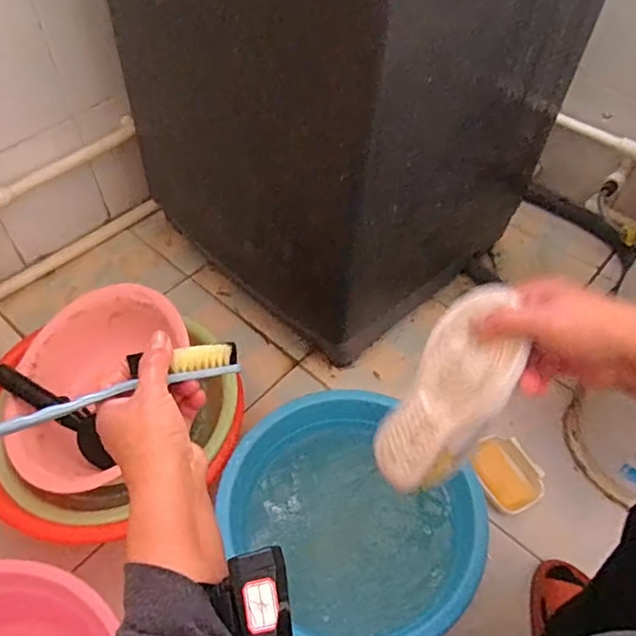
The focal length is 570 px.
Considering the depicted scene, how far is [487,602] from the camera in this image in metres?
0.813

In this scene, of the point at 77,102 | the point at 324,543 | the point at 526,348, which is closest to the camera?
the point at 526,348

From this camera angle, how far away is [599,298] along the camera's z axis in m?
0.408

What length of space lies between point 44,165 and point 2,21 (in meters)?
0.246

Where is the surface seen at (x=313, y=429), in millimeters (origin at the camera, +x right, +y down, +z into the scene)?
(-7, 161, 824)

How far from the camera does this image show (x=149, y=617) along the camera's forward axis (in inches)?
13.52

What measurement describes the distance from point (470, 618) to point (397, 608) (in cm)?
16.4

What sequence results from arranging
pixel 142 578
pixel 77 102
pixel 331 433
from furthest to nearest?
1. pixel 77 102
2. pixel 331 433
3. pixel 142 578

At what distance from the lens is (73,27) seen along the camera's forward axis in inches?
37.25

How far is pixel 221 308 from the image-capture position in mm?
1120

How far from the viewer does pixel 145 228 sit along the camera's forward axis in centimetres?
122.4

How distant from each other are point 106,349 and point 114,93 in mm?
516

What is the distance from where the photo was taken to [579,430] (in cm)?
98.0

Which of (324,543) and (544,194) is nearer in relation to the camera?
(324,543)

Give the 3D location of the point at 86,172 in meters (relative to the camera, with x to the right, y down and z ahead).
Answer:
(-0.458, -0.289, 1.134)

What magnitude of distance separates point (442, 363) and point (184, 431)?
0.203 m

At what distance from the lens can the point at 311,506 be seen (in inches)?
30.60

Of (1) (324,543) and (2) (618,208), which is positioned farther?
(2) (618,208)

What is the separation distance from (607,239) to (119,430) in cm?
118.9

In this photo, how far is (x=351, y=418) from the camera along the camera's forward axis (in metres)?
0.837

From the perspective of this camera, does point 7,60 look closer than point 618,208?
Yes

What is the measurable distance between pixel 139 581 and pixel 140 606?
1.5 centimetres

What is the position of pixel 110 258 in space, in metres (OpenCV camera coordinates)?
(-0.425, -0.123, 1.172)
